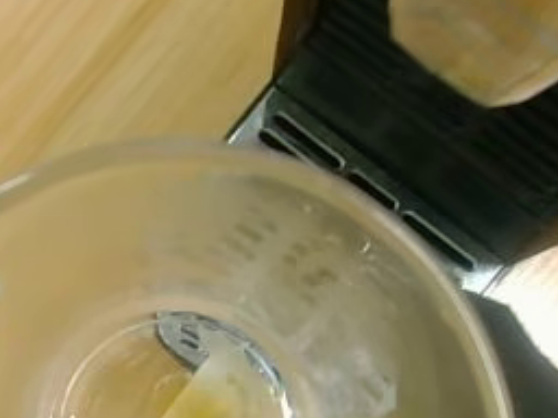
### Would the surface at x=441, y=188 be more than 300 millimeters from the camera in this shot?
No

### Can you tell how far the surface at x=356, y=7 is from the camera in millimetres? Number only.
142

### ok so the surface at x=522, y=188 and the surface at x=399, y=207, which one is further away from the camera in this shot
surface at x=399, y=207

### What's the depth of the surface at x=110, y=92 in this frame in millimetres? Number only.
217

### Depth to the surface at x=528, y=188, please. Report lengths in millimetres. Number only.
155

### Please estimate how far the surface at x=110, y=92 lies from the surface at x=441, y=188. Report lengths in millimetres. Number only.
107

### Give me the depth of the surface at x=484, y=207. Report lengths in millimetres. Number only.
174

